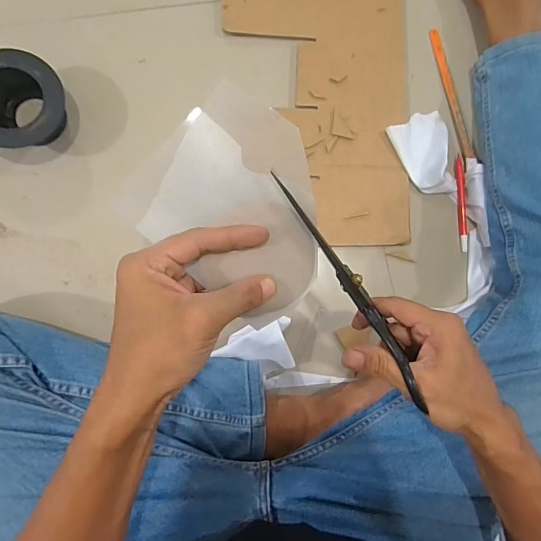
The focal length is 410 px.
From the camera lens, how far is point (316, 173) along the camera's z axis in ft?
1.760

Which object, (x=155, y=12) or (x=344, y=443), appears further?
(x=155, y=12)

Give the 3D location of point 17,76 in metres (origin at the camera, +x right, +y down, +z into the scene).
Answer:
(-0.291, -0.229, 0.537)

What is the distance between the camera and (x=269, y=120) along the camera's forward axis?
287 mm

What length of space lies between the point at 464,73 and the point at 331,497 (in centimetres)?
57.4

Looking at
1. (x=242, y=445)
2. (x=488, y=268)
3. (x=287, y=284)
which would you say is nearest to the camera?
(x=287, y=284)

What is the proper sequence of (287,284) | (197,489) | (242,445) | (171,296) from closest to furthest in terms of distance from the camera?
(171,296) → (287,284) → (197,489) → (242,445)

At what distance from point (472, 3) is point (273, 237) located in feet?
1.648

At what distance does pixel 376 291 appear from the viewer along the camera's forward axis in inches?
21.31

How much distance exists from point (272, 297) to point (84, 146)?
0.375 meters

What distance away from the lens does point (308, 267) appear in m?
0.312

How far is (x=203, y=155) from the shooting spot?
0.292 metres

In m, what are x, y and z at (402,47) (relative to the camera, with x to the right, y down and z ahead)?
(0.187, -0.310, 0.550)

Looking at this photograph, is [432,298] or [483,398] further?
[432,298]

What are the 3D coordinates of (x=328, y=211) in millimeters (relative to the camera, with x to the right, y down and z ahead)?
(79, -78, 533)

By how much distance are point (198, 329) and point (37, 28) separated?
51.5cm

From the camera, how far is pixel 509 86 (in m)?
0.479

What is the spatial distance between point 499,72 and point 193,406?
1.840 ft

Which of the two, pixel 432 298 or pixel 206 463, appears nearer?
pixel 206 463

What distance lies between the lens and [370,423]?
0.425 metres

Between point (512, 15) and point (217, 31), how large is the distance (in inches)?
15.28

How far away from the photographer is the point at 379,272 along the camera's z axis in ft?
1.777

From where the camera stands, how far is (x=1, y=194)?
557 millimetres
